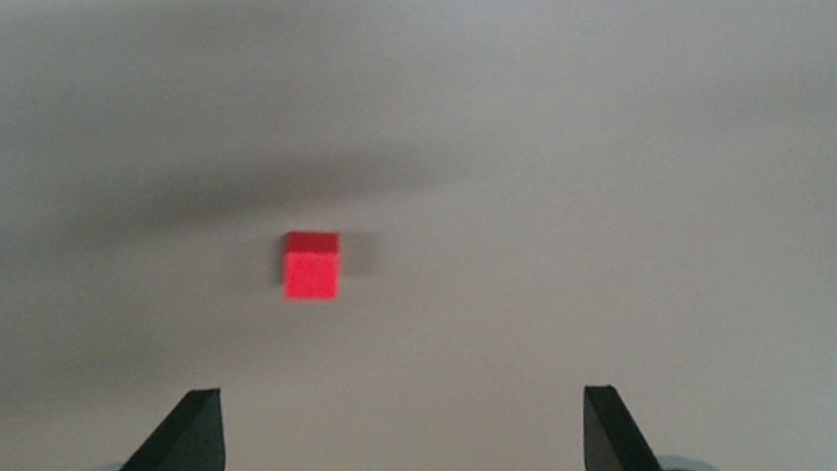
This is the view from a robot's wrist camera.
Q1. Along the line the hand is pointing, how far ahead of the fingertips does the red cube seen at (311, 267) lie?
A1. about 24.3 centimeters

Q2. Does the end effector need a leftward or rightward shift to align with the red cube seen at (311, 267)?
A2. left

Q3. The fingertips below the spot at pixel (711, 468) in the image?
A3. no

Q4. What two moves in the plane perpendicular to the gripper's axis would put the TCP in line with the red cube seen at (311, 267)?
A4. left by 7.5 centimeters / down by 3.1 centimeters

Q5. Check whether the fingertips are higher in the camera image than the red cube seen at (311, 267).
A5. no

